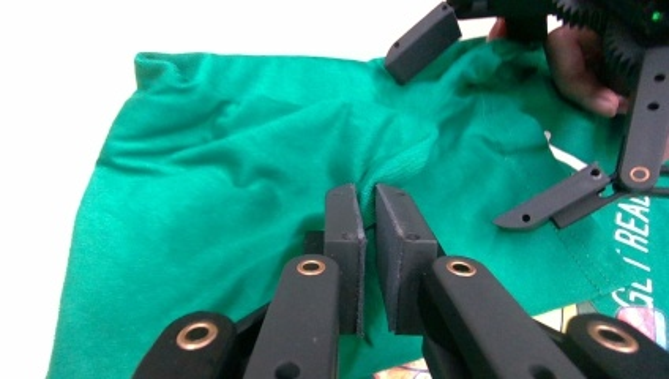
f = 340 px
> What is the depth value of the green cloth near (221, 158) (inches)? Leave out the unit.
4.3
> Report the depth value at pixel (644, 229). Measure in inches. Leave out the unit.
5.9
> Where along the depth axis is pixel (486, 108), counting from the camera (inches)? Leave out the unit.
6.5
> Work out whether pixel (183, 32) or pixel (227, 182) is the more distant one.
pixel (183, 32)
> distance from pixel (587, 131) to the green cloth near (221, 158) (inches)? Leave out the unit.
6.9
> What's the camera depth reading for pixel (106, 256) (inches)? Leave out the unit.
3.3
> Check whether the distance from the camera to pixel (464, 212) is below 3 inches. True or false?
false
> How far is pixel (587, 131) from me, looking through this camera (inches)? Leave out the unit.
6.7
